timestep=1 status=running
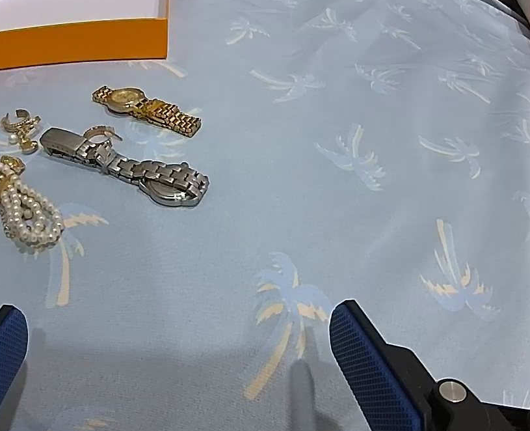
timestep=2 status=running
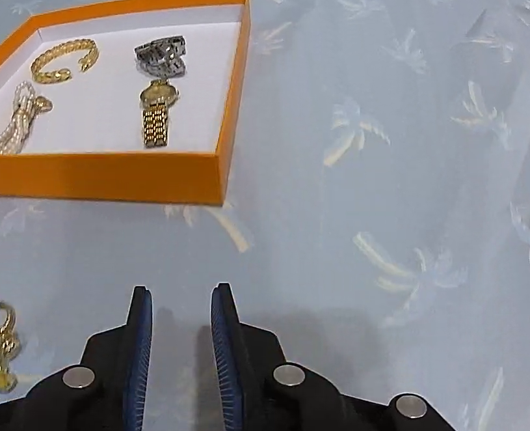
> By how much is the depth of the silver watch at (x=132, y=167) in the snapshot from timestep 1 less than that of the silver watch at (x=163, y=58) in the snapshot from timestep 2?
3.0 in
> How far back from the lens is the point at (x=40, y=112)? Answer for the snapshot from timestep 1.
8.2 in
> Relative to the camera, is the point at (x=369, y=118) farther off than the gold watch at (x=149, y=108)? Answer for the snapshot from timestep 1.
yes
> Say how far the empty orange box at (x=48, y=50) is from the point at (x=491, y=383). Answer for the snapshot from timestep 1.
12.8 in
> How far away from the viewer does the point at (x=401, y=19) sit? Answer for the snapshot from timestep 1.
16.1 in
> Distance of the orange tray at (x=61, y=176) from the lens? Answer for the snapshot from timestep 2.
6.8 in
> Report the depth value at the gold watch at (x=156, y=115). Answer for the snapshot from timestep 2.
8.6 in
